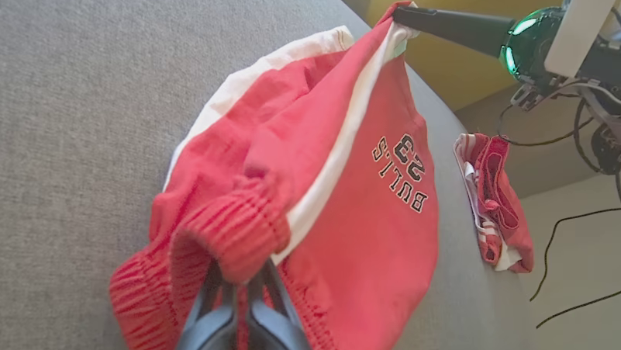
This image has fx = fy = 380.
what depth is the garment at (493, 213) at
I need it in centimeters. Round it. Leave out the unit. -> 50
Would you say the point at (421, 258) is behind the point at (90, 254), depth-wise, from the camera's view? -> yes
Of the point at (398, 137) and the point at (340, 11), which sits deeper in the scene? -> point at (340, 11)
